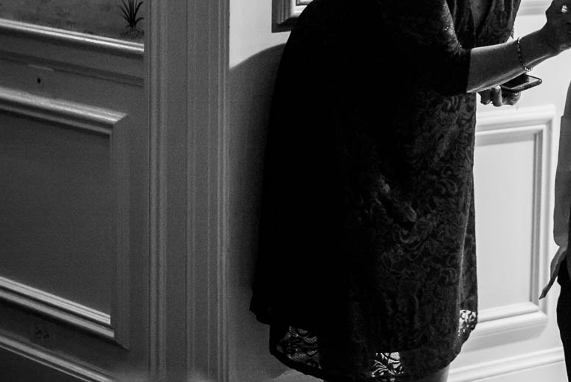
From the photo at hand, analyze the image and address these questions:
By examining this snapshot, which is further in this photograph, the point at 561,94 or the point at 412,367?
the point at 561,94

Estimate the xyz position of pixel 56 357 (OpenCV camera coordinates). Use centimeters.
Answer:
(-58, 42, 366)

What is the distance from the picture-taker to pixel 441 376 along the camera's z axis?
3143 mm

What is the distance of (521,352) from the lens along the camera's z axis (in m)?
3.68

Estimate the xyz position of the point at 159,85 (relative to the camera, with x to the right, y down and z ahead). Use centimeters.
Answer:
(-29, -24, 320)

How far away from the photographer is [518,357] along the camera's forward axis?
3.66 m

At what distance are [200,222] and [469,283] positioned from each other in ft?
2.06

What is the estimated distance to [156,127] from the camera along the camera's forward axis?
3.23 m

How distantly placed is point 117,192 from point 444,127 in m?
0.87

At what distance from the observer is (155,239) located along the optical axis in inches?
130

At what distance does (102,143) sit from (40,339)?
0.60 m

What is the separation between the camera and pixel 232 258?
3123mm

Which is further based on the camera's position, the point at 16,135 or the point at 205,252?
the point at 16,135

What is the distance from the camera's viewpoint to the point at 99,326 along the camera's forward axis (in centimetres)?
351

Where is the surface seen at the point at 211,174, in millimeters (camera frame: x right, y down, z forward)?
(-162, -37, 3114)

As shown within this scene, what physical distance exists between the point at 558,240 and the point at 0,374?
1.78m

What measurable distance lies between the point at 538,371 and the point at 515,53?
1.27 meters

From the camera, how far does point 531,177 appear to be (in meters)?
3.60

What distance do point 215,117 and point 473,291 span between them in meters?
0.72

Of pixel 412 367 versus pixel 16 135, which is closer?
pixel 412 367

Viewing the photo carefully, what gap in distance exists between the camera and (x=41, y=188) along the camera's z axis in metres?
3.68
